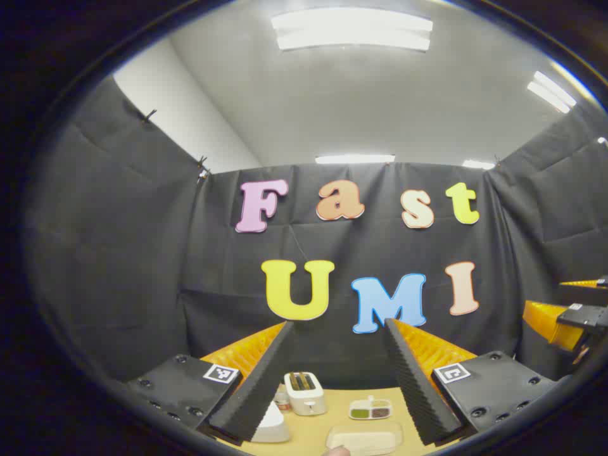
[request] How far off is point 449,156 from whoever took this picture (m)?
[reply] 2.347 meters
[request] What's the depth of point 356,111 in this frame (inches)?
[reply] 78.8 inches
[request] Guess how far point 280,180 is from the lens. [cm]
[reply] 84.4 centimeters
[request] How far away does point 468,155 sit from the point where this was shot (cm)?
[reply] 217.3 centimeters
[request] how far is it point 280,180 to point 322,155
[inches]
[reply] 94.5 inches
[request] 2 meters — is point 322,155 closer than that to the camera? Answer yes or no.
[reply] No
